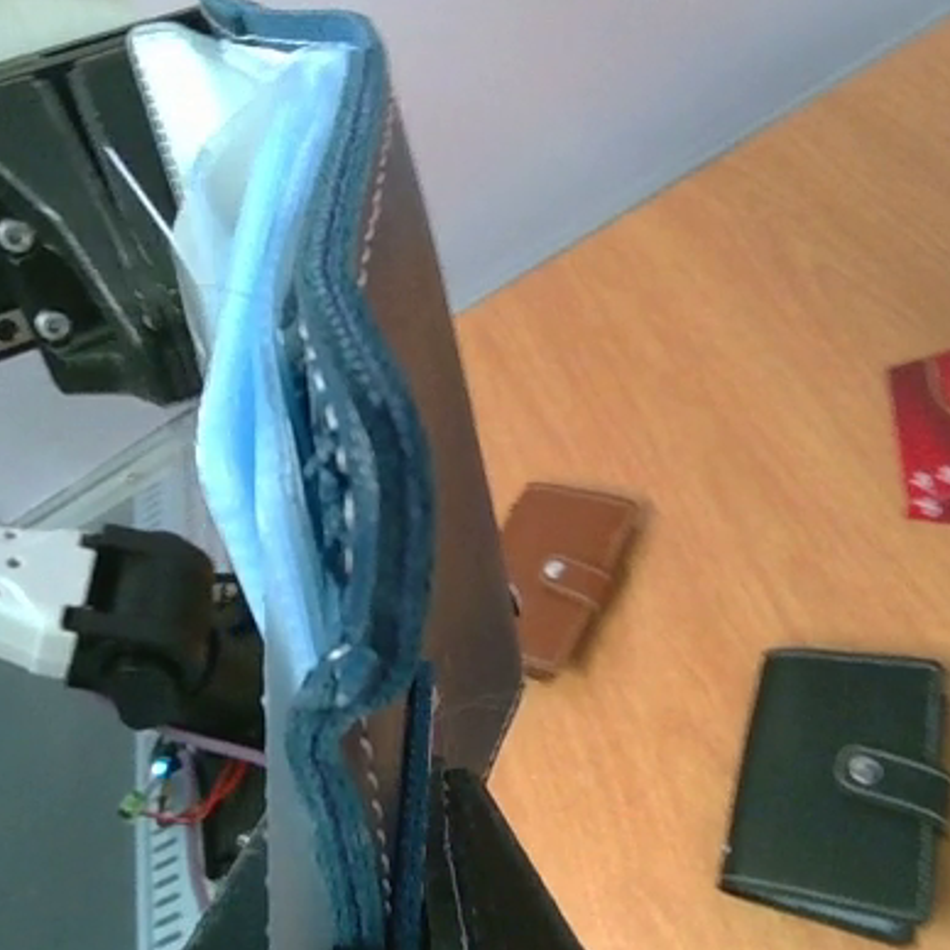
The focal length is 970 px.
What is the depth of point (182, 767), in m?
0.572
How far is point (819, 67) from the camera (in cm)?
70.5
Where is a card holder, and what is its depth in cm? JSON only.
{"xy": [841, 789], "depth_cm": 37.7}
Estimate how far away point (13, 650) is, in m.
0.472
